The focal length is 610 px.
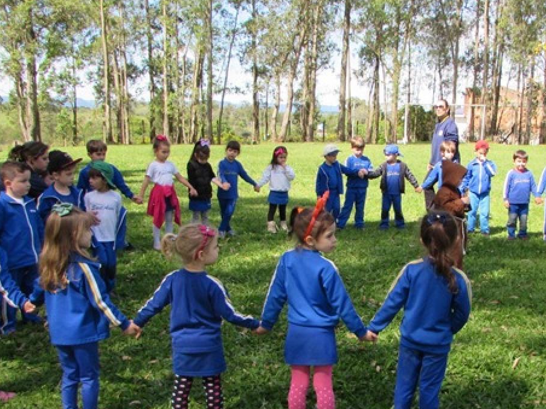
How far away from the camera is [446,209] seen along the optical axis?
693 centimetres

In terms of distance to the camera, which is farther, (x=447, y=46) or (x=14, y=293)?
(x=447, y=46)

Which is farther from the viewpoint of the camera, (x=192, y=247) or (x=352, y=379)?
(x=352, y=379)

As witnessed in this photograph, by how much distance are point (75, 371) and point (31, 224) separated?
2185 mm

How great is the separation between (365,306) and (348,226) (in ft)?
15.7

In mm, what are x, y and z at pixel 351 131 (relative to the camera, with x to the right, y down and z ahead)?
(6584, -5989, 49943)

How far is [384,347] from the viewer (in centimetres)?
573

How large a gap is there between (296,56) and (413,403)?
44595mm

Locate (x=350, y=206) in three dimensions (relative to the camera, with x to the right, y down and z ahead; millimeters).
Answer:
(1457, 44, 11271)

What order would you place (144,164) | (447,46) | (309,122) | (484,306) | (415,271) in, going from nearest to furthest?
(415,271), (484,306), (144,164), (309,122), (447,46)

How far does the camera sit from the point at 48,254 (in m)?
4.23

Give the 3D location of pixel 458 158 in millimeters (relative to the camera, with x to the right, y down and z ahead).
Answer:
(3139, -782, 9972)

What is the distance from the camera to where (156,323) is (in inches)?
260

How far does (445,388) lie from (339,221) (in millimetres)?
6604

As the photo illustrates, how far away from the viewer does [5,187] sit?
5.98m

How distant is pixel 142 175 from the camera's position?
755 inches

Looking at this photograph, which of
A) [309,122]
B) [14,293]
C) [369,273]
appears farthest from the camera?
[309,122]

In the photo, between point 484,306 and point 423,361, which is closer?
point 423,361

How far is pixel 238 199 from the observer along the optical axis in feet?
48.2

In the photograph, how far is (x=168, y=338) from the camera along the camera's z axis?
6.19 metres

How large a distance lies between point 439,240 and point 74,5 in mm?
34389

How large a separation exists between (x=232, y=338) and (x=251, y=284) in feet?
5.98

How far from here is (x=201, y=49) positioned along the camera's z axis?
48600mm
